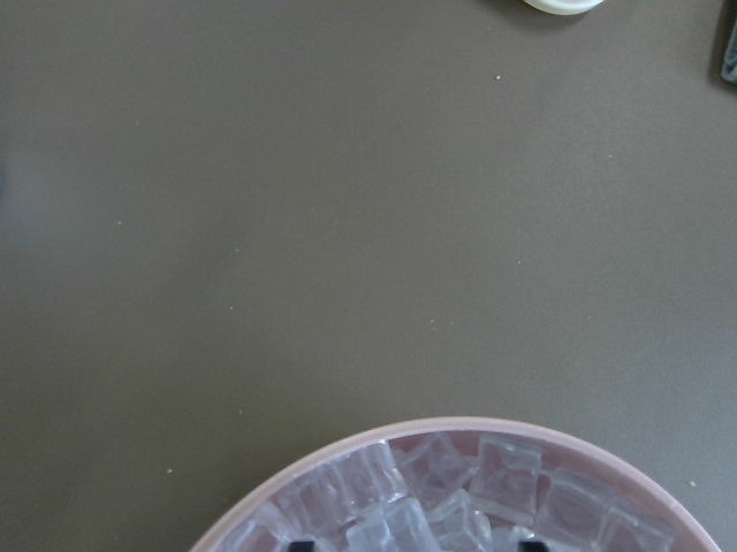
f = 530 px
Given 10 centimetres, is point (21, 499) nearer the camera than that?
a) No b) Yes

a

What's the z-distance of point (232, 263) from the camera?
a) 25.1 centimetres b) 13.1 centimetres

a

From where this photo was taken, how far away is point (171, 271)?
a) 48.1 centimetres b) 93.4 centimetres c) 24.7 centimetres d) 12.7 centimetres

c

